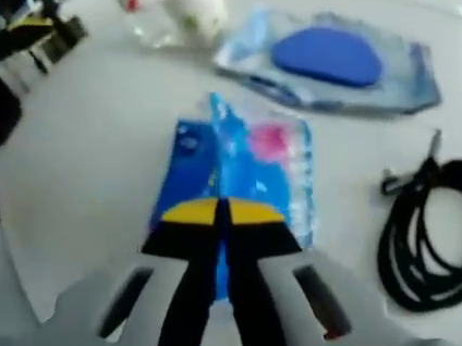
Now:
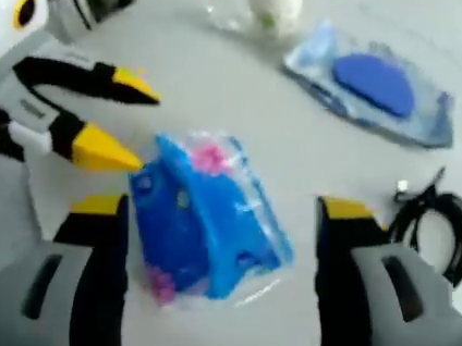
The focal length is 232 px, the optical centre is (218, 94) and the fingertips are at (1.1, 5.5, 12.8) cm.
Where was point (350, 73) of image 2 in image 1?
[294, 54]
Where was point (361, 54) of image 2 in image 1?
[305, 30]
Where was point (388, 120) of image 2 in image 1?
[354, 94]
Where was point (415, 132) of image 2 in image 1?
[391, 99]
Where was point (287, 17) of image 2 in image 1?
[209, 15]
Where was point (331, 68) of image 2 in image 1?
[271, 54]
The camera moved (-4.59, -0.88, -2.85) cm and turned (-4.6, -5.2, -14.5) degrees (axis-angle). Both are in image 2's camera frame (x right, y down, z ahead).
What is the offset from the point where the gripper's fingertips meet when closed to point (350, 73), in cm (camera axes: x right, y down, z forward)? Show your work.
In image 1: (294, 54)
Lens distortion: too large to triangulate
Depth by eye ~ 22.6 cm
Right of the camera ~ 14.6 cm
Down from the camera ~ -2.4 cm
From the fingertips = (right, down, depth) - fingertips = (14.6, -2.4, 22.6) - (1.1, 5.5, 12.8) = (13.5, -7.9, 9.8) cm
Is that point where the fingertips would close? no
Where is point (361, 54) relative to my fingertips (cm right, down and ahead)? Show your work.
In image 1: (305, 30)
Lens distortion: too large to triangulate
Depth by eye ~ 24.2 cm
Right of the camera ~ 17.5 cm
Down from the camera ~ -4.9 cm
From the fingertips = (right, down, depth) - fingertips = (17.5, -4.9, 24.2) - (1.1, 5.5, 12.8) = (16.4, -10.4, 11.4) cm
Is that point where the fingertips would close? no
